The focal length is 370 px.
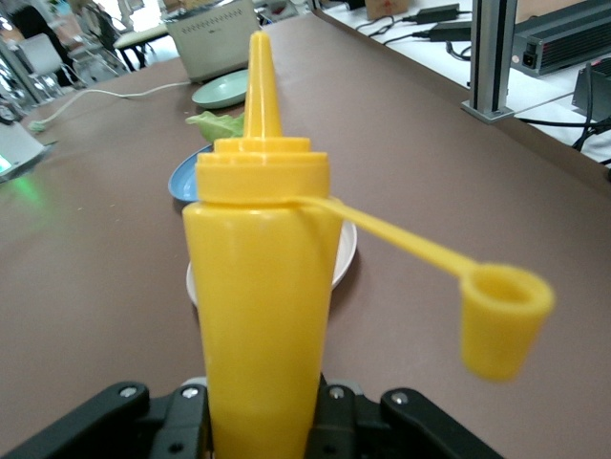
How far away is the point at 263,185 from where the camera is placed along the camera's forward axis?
8.9 cm

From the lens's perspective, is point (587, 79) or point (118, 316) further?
point (587, 79)

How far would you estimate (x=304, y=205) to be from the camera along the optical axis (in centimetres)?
9.2

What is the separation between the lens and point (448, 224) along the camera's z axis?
1.366 feet

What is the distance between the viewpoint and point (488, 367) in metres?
0.080

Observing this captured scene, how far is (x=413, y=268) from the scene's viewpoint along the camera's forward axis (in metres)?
0.381

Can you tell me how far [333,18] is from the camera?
4.301 feet

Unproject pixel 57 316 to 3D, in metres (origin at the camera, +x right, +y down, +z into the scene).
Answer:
(-0.317, 0.107, 0.463)

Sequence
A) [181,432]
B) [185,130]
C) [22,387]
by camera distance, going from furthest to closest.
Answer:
[185,130] > [22,387] > [181,432]

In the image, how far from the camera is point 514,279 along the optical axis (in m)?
0.076

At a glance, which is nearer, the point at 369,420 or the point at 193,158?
the point at 369,420

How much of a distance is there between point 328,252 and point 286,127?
2.137 ft

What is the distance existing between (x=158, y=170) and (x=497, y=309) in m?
0.729

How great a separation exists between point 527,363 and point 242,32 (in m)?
1.065

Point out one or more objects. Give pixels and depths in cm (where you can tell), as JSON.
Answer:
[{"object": "bottle", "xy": [260, 316], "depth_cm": 9.6}, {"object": "beige plate", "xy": [344, 251]}]

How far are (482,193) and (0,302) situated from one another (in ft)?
2.177

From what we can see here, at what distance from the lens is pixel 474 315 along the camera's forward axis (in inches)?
3.02

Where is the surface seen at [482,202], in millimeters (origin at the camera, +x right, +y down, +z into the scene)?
(204, -34, 429)
